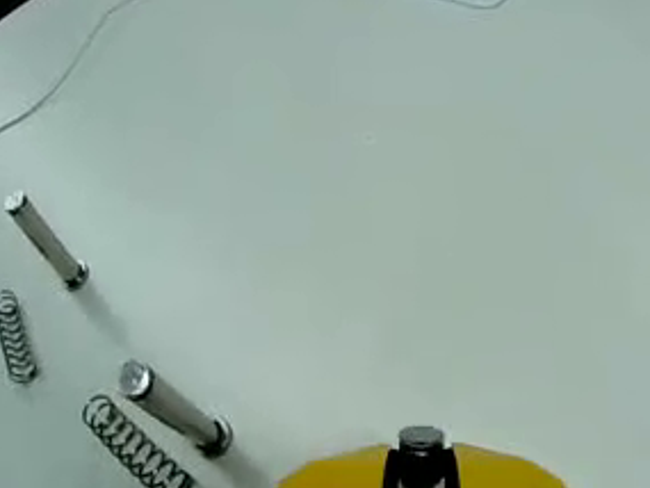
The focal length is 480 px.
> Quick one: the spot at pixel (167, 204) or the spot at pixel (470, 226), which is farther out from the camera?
spot at pixel (167, 204)
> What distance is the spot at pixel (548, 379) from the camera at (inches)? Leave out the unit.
6.2
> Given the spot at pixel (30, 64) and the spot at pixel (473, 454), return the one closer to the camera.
spot at pixel (473, 454)
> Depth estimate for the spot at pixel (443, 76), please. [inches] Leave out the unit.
10.9
